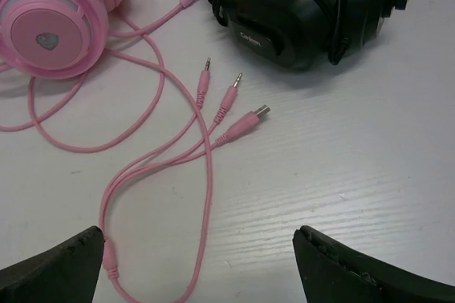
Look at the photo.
With only leftward moves allowed in the camera's view, which of the pink over-ear headphones at column 49, row 33 or the black headphones at column 290, row 26 should be moved to close the gap between them? the black headphones
Scanning the photo from its right edge to its left, does the centre come after or before the pink over-ear headphones at column 49, row 33? before
